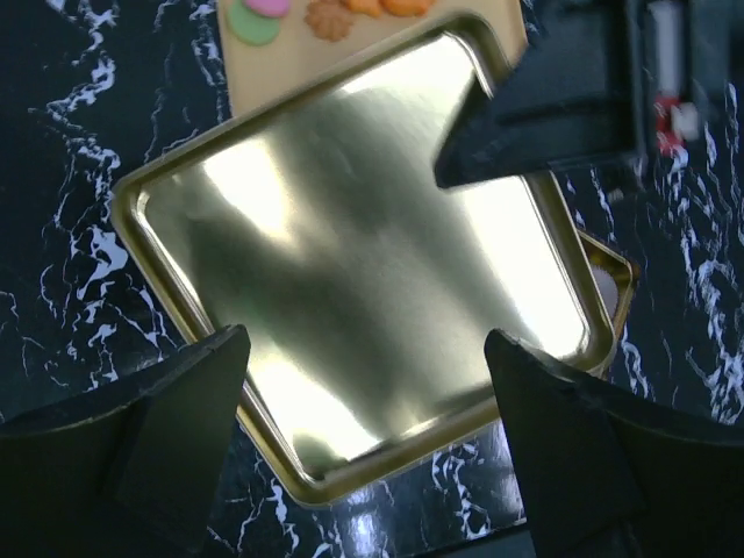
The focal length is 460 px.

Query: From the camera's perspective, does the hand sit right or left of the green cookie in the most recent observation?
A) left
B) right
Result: B
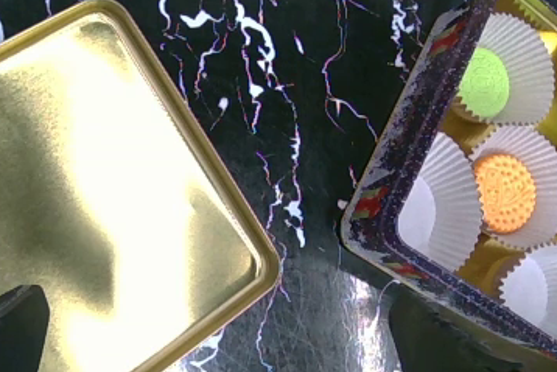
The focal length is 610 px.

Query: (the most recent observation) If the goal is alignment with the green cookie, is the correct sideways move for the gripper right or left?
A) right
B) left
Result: A
